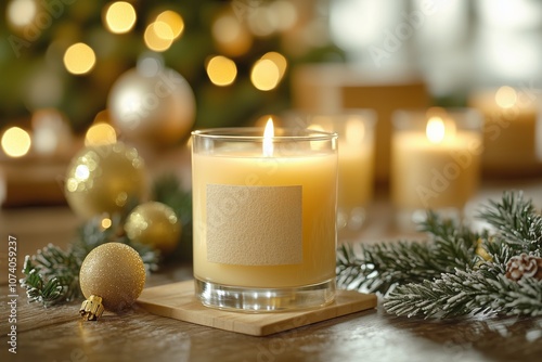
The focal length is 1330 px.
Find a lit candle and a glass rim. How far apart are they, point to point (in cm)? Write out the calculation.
Lit candle: at (263, 217), depth ≈ 70.9 cm
Glass rim: at (259, 133), depth ≈ 77.2 cm
Gap across the image ≈ 4.7 cm
Depth gap = 77.2 - 70.9 = 6.3 cm
Distance = √(gap across the image² + depth gap²) = √(4.7² + 6.3²) = 7.9 cm
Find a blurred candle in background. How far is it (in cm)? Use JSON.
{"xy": [347, 160], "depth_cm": 110.1}
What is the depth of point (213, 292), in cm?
72.4
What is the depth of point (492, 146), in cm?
134.5
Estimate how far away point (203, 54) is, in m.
1.592
